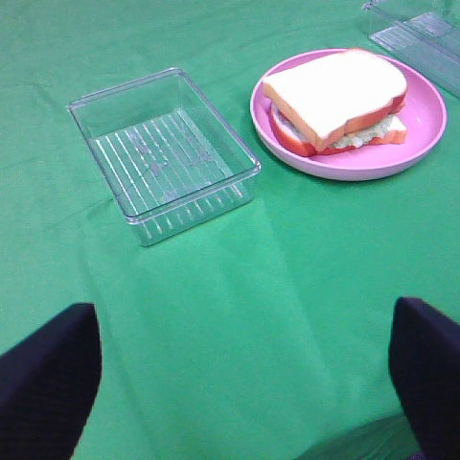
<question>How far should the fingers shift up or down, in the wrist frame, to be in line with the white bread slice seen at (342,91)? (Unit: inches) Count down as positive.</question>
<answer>-0.4</answer>
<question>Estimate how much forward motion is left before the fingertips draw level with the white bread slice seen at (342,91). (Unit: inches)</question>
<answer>16.2</answer>
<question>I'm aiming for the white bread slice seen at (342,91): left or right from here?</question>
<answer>right</answer>
